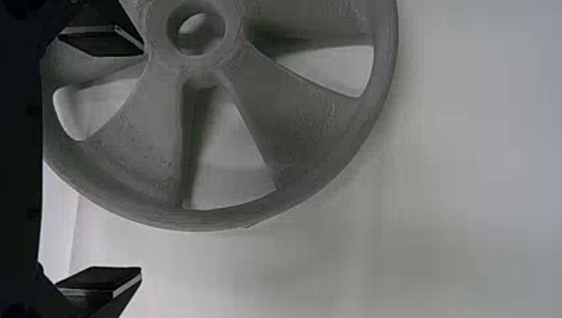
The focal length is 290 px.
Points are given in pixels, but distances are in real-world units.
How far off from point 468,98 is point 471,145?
0.041 meters

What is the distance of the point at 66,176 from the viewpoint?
0.679 feet

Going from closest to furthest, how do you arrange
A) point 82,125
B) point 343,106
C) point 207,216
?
point 207,216, point 343,106, point 82,125

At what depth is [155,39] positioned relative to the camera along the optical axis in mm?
234

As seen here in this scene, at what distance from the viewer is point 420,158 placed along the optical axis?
244 mm

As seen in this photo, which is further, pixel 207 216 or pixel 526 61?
pixel 526 61

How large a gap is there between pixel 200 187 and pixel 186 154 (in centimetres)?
3.1

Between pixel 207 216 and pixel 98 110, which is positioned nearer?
pixel 207 216

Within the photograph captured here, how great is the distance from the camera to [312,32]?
0.250 metres

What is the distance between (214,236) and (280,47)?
0.178 meters

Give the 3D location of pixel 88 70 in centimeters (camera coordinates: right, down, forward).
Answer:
(-17.4, -8.2, 25.4)

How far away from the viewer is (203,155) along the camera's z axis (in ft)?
0.829

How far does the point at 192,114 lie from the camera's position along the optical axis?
0.253m

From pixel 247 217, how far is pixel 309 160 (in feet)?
0.221

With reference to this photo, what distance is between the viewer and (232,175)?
0.250 metres

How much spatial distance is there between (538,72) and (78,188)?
0.384 metres

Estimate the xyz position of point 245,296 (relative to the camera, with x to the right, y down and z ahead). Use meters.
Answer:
(-0.031, 0.113, 0.240)

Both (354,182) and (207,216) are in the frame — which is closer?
(207,216)

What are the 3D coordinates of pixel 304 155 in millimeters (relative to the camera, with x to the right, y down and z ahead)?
(17, -5, 230)

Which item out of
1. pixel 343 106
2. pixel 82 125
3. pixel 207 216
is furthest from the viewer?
pixel 82 125

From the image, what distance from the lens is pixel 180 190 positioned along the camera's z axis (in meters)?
0.237

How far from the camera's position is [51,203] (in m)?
0.257

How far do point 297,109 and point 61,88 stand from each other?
219 millimetres
